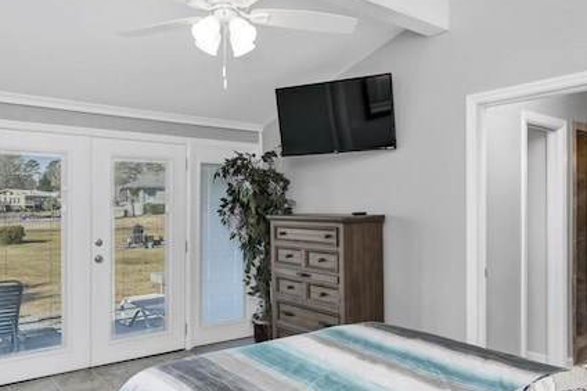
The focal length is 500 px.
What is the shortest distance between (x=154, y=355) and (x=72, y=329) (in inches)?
30.1

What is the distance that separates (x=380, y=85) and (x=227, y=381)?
2494mm

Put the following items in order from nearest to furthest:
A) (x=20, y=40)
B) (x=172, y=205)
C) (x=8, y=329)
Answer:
(x=20, y=40)
(x=8, y=329)
(x=172, y=205)

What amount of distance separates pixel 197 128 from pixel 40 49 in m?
1.65

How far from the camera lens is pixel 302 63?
3915 mm

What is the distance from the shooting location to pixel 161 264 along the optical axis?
4416mm

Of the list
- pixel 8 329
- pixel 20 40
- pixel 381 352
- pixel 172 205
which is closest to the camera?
pixel 381 352

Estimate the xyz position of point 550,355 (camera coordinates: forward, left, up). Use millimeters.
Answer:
(3954, -2022, -1262)

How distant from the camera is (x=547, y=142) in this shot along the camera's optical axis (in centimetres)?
408

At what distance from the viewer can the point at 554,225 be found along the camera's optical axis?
4.01m

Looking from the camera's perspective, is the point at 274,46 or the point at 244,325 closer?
the point at 274,46

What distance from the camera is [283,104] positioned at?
4.06 m

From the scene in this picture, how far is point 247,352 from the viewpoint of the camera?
6.71 ft

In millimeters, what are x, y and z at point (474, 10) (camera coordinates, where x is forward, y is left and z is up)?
(3167, -1115, 1140)

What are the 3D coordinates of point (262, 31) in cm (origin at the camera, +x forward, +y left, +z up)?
(340, 21, 110)

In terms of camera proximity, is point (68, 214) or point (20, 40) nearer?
point (20, 40)

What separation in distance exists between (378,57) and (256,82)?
100cm

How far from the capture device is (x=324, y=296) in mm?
3554

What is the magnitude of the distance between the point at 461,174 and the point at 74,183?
290 cm

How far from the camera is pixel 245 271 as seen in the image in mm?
4776

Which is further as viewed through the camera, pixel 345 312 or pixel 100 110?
pixel 100 110

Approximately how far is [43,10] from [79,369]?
106 inches

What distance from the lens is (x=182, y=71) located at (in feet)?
12.4
